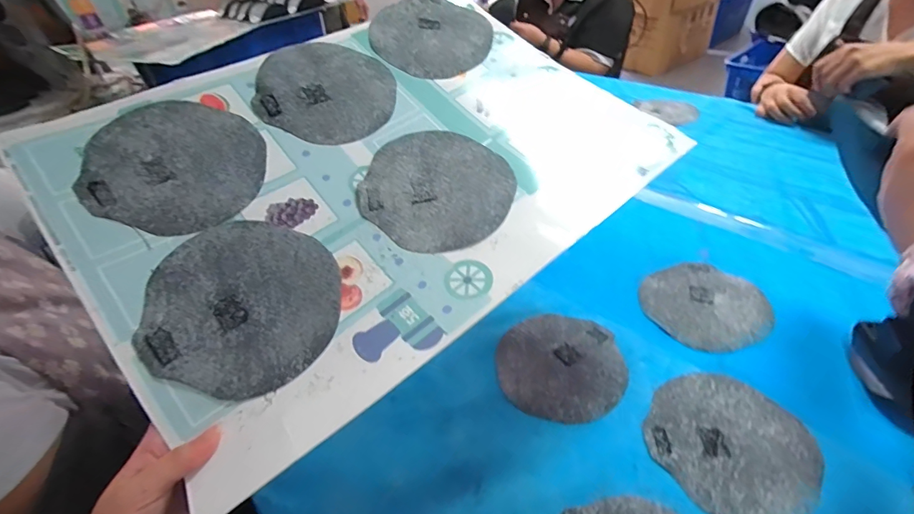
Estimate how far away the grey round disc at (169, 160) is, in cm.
41.4
